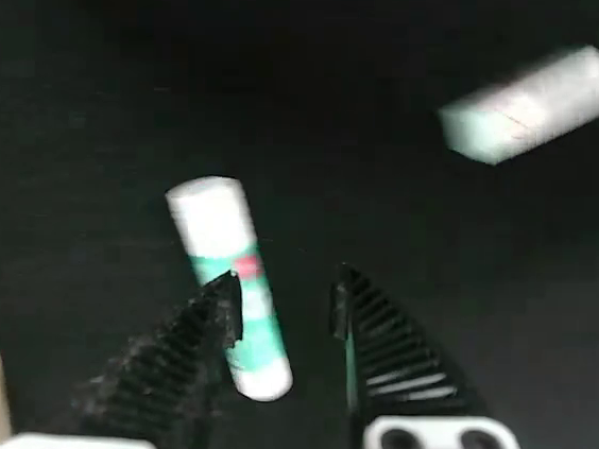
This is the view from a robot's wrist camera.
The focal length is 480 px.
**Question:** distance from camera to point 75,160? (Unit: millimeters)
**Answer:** 159 millimeters

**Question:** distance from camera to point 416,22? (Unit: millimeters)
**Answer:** 180 millimeters

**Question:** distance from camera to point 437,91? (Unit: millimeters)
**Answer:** 189 millimeters

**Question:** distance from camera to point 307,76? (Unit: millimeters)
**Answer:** 175 millimeters

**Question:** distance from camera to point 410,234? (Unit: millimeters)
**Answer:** 202 millimeters

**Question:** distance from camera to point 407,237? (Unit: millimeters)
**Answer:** 202 millimeters

